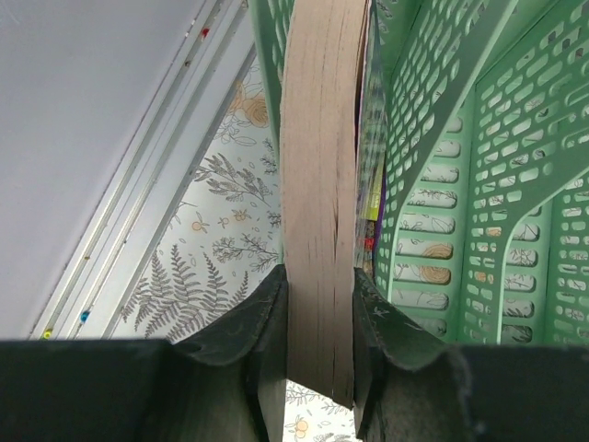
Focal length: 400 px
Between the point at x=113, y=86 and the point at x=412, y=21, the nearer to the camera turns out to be the point at x=412, y=21.
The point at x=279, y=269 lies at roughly 5.3in from the camera.
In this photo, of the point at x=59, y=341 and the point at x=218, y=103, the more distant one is the point at x=218, y=103.
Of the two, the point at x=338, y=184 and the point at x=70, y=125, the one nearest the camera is the point at x=338, y=184.
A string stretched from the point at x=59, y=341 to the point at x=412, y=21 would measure 11.5in.
